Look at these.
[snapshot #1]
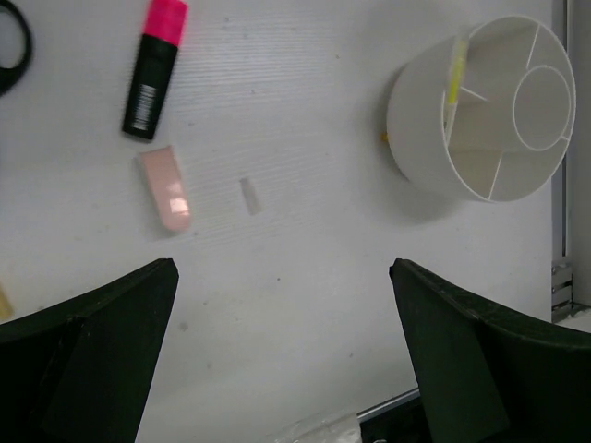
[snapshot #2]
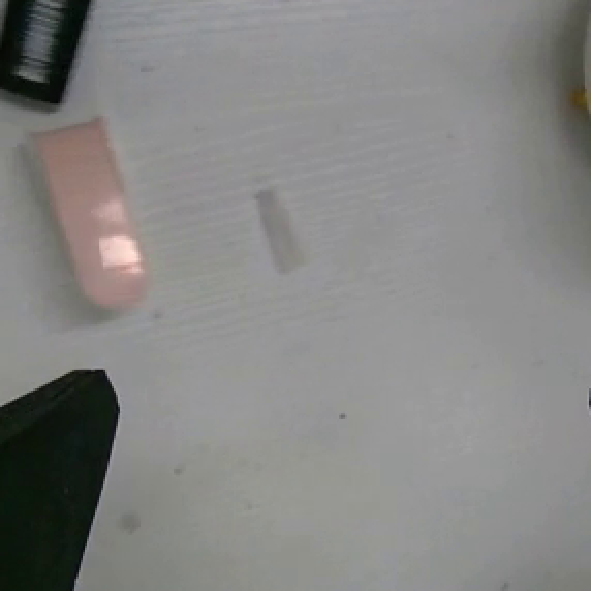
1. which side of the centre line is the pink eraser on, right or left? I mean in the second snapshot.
left
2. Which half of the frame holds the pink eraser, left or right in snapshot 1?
left
